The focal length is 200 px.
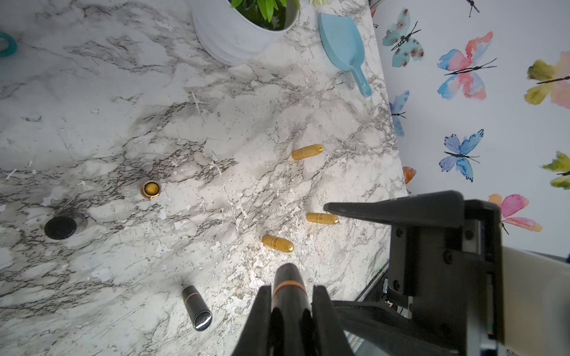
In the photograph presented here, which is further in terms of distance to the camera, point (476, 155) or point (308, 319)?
point (476, 155)

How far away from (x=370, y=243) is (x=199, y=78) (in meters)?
0.52

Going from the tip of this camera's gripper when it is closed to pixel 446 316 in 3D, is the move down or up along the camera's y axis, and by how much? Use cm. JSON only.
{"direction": "down", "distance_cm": 2.2}

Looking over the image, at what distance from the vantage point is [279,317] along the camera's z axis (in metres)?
0.07

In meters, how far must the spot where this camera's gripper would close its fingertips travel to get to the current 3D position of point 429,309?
0.10

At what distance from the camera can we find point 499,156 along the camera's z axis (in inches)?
21.19

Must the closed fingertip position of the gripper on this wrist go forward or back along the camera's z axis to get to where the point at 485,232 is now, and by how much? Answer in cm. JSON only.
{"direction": "forward", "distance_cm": 2.1}

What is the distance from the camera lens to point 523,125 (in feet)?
1.61

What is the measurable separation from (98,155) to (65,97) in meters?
0.06

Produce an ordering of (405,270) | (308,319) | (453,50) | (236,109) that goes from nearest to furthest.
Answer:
(308,319) < (405,270) < (236,109) < (453,50)

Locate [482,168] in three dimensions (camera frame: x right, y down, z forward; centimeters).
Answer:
(55.7, -3.6, 57.1)

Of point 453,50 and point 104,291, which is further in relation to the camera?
point 453,50

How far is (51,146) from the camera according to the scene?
0.21m

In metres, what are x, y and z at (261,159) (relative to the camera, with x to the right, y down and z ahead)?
(-0.047, -0.035, 0.351)

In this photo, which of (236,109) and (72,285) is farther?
(236,109)

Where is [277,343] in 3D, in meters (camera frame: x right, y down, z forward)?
(-0.003, 0.046, 0.061)

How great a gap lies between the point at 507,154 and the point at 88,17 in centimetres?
86.8

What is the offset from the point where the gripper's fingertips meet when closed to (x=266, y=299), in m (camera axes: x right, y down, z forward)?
(-0.008, -0.008, -0.018)

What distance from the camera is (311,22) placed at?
446 millimetres

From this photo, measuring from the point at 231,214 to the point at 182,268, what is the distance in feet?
0.30

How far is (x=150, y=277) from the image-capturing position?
250mm

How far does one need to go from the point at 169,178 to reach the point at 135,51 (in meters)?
0.16

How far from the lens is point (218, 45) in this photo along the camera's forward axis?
272 mm

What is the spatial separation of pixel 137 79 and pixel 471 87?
757 millimetres

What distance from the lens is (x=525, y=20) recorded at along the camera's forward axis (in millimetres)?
447

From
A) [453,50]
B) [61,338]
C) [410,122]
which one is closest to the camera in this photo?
[61,338]

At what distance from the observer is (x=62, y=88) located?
21.4 centimetres
